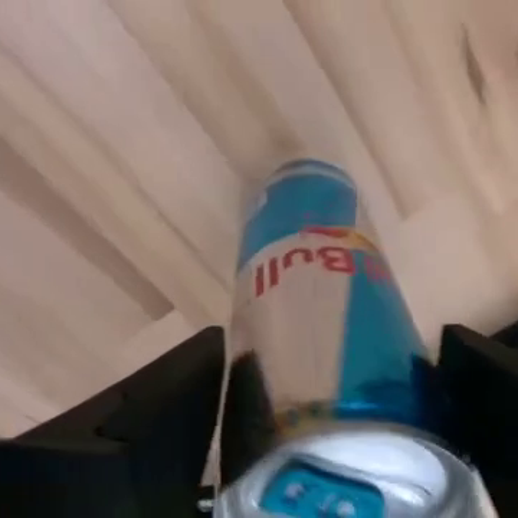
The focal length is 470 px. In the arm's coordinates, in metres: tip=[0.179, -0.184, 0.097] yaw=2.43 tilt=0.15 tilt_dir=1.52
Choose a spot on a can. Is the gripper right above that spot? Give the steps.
Can: at (350, 453)
Spot straight below the gripper: (339, 340)
Offset right in the image ≈ -0.005 m, ignoring height (the point only appears right of the landing spot because of the viewpoint)
Offset up in the image ≈ 0.005 m, ignoring height (the point only appears below the landing spot because of the viewpoint)
Image right, in the arm's axes = (cos(yaw), sin(yaw)) = (cos(2.43), sin(2.43)) = (-0.757, 0.653)
Image up, in the arm's axes = (-sin(yaw), cos(yaw)) = (-0.653, -0.757)
Move = offset right × image right + offset up × image up = -0.005 × (-0.757, 0.653) + 0.005 × (-0.653, -0.757) = (0.001, -0.007) m
New position = tip + move = (0.179, -0.184) + (0.001, -0.007) = (0.180, -0.191) m
Length of the move = √(0.001² + (-0.007)²) = 0.007 m
Lined up (within 0.02 m)? 0.007 < 0.02, so yes
